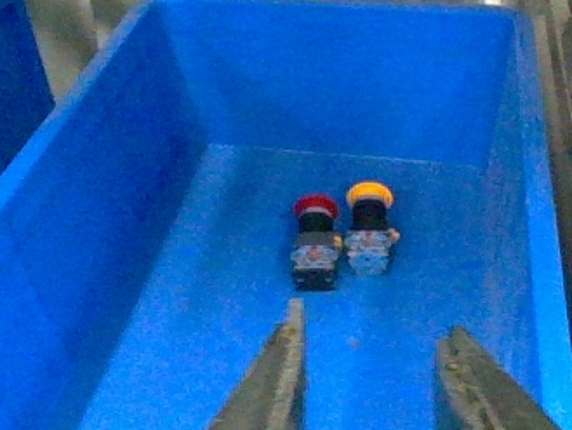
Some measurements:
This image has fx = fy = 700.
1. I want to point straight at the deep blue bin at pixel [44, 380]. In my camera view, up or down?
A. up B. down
B
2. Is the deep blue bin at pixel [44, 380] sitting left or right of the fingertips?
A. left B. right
A
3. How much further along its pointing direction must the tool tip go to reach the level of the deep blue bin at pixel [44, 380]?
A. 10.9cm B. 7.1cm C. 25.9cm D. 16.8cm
C
